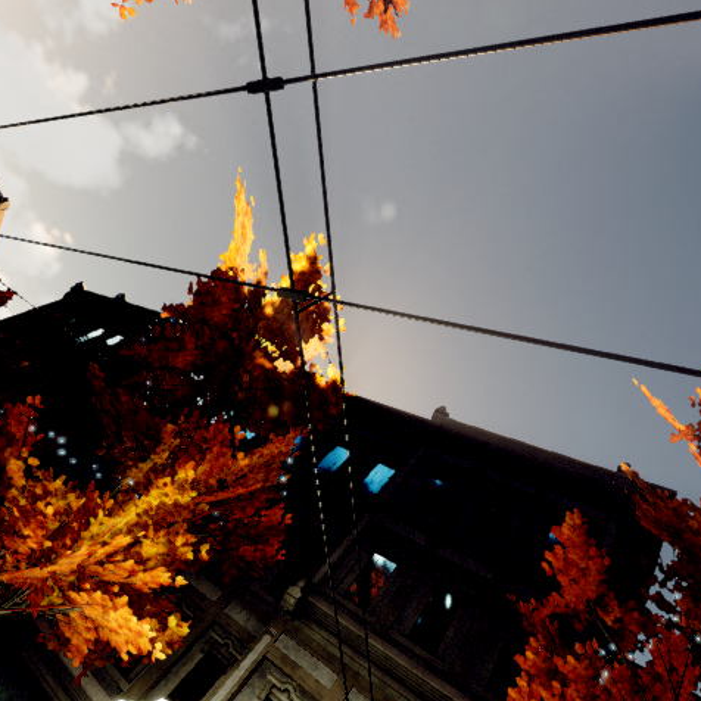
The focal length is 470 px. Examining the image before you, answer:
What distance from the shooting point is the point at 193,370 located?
9.18 m

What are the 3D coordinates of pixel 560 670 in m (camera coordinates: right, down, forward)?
(1.85, 2.86, 4.53)

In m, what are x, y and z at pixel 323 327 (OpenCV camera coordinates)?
(-0.59, -0.49, 9.43)

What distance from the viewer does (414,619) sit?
33.7ft

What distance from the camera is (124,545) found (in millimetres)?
6821

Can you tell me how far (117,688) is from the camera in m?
9.57

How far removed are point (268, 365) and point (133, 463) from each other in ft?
9.47

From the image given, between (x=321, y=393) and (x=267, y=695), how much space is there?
5798mm

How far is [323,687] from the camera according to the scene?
29.7 feet

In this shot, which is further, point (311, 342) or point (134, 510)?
point (311, 342)

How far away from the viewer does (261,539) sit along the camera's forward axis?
9.07 metres

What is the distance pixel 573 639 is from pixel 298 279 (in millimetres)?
8666

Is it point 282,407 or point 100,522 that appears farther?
point 282,407

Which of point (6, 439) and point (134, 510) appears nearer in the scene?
point (134, 510)

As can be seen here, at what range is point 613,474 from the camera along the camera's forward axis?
12.5m

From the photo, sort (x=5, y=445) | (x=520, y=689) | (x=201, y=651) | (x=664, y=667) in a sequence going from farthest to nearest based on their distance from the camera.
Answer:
(x=201, y=651) → (x=5, y=445) → (x=664, y=667) → (x=520, y=689)

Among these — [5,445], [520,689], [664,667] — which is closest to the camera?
[520,689]

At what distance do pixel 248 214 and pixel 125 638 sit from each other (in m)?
7.12

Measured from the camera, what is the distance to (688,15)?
5.17ft

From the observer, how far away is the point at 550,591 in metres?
10.5

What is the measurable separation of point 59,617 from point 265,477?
3804 mm

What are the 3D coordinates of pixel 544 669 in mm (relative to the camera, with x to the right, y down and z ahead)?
(1859, 3092, 4917)

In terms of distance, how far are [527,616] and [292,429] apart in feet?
15.0
